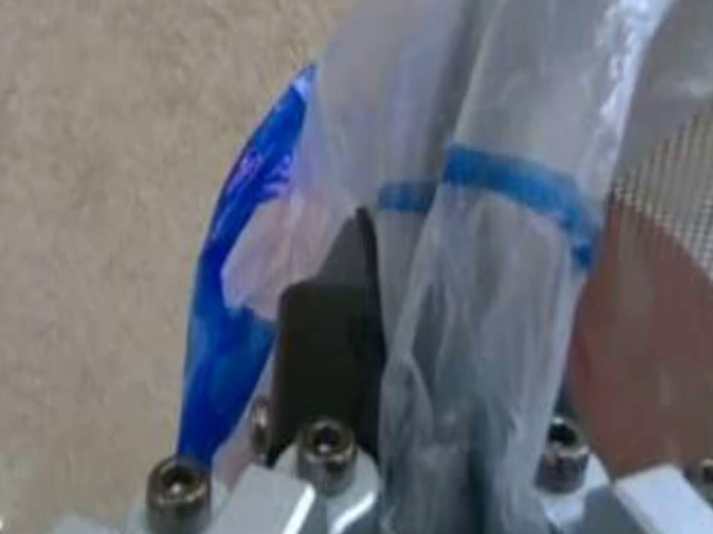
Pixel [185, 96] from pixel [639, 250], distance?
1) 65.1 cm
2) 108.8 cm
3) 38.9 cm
3
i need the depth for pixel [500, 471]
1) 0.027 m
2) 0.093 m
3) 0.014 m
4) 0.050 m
2
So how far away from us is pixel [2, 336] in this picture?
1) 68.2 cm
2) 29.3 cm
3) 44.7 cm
3
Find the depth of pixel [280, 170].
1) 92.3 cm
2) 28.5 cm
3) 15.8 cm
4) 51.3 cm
3
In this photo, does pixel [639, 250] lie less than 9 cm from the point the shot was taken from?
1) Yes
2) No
2
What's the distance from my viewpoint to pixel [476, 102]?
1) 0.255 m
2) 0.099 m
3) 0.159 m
2
